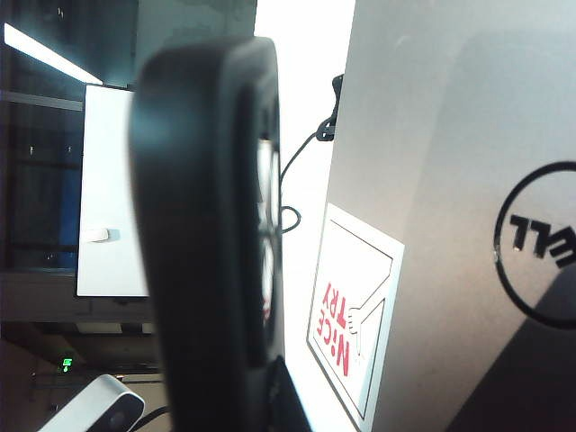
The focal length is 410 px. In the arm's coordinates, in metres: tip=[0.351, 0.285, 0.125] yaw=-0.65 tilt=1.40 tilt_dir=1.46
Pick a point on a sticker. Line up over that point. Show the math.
Sticker: pixel (354, 307)
Going straight down, the gripper lands at: (495, 387)
Offset right in the picture: about -0.085 m
Offset up in the picture: about 0.041 m
Picture right, in the arm's axes = (cos(yaw), sin(yaw)) = (cos(-0.65), sin(-0.65)) = (0.796, -0.605)
Picture up, in the arm's axes = (-sin(yaw), cos(yaw)) = (0.605, 0.796)
Move = offset right * picture right + offset up * picture up = -0.085 * (0.796, -0.605) + 0.041 * (0.605, 0.796) = (-0.043, 0.084) m
Target = tip + move = (0.351, 0.285) + (-0.043, 0.084) = (0.308, 0.369) m
Length of the move = sqrt((-0.043)^2 + 0.084^2) = 0.094 m
Lined up to begin with (within 0.02 m)? 0.094 >= 0.02, so no
